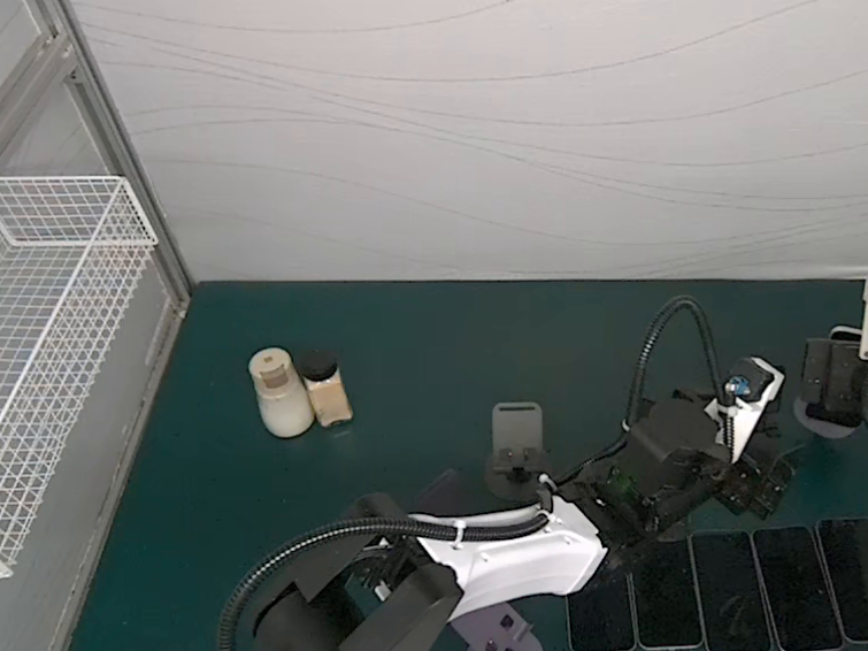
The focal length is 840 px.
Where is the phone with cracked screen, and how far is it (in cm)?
(791, 564), 95.3 cm
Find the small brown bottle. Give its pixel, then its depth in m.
(323, 378), 1.010 m
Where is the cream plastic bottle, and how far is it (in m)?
(286, 410), 1.053 m
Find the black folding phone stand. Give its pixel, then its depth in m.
(658, 433), 0.676 m
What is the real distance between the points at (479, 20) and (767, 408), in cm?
54.0
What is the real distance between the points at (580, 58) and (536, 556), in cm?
62.6
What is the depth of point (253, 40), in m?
0.968
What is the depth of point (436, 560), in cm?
52.2
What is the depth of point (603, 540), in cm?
65.1
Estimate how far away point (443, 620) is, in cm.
49.2
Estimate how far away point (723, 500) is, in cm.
79.8
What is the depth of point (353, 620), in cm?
52.3
